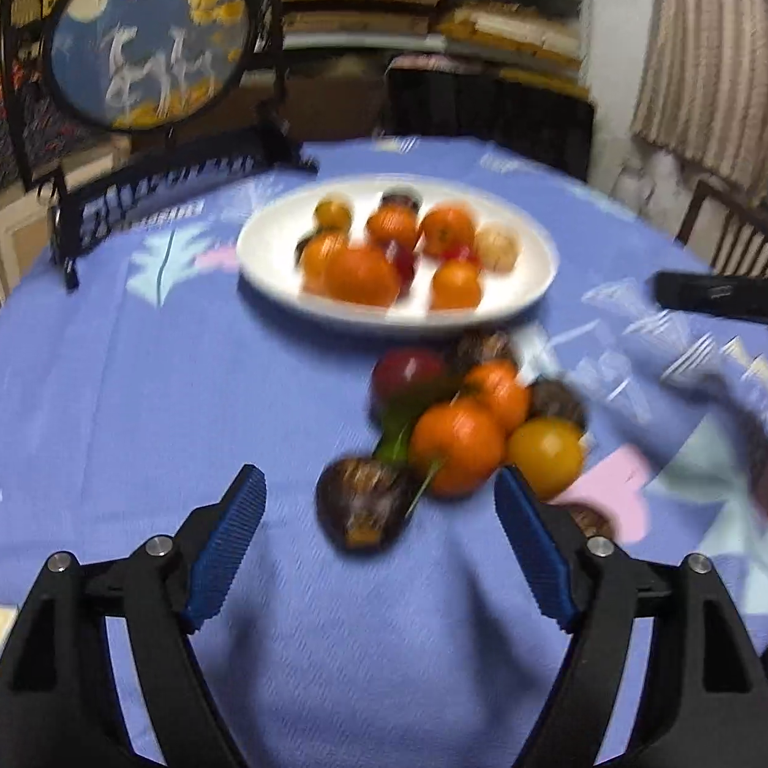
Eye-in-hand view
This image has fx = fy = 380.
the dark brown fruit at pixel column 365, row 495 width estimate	4 cm.
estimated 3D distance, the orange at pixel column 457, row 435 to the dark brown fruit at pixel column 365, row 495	4 cm.
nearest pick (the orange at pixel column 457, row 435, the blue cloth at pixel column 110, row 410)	The orange.
